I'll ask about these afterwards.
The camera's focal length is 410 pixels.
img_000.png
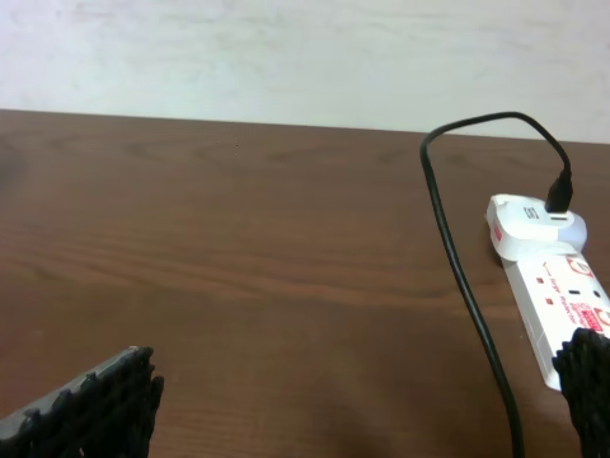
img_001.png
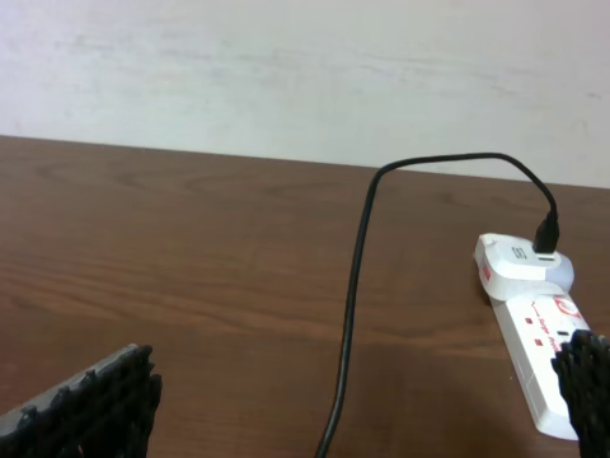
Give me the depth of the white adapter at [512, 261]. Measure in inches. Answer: 13.0 inches
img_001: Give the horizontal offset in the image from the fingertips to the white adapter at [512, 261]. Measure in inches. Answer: right 5.3 inches
